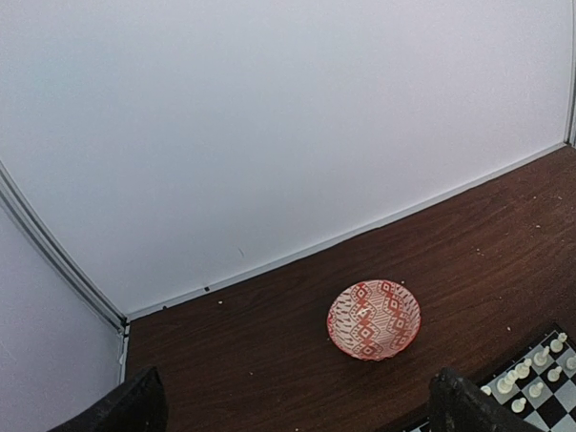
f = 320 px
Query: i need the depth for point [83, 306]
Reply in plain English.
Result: From the viewpoint of this photo, point [83, 306] is 51 cm away.
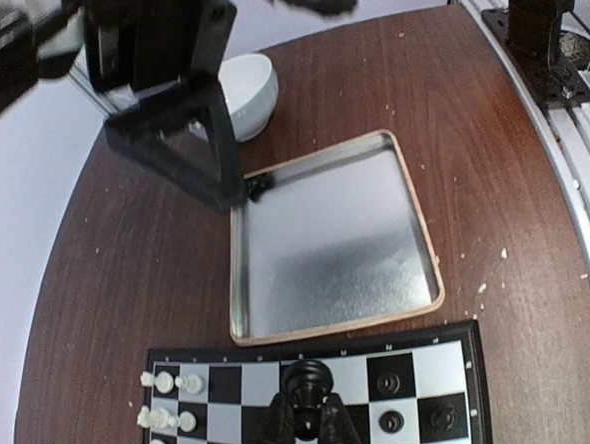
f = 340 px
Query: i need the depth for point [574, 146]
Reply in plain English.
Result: From the viewpoint of this photo, point [574, 146] is 23 cm away.
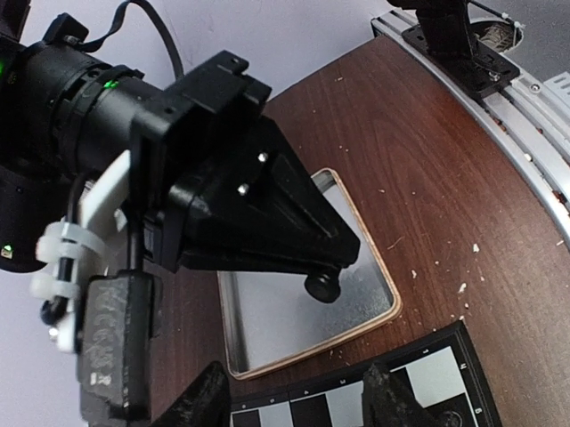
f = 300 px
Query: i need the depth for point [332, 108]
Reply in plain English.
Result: From the viewpoint of this photo, point [332, 108] is 38 cm away.
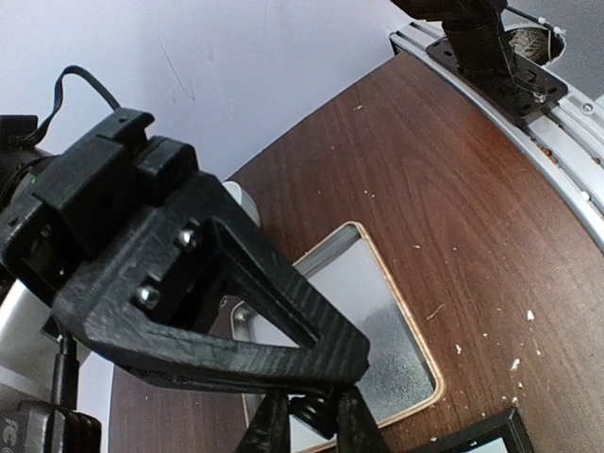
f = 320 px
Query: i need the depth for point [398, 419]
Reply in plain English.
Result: From the viewpoint of this photo, point [398, 419] is 18 cm away.
